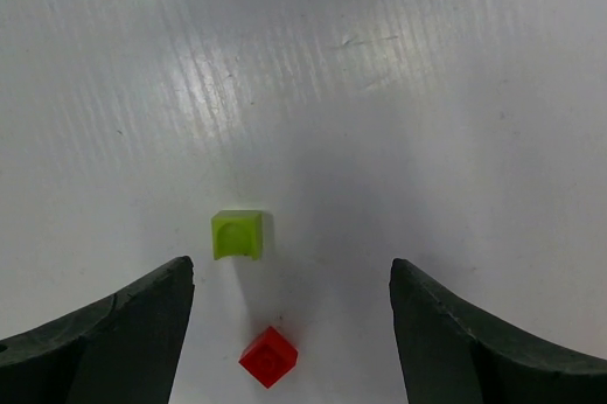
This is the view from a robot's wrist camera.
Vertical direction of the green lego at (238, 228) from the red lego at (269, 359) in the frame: up
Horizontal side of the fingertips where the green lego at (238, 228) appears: left
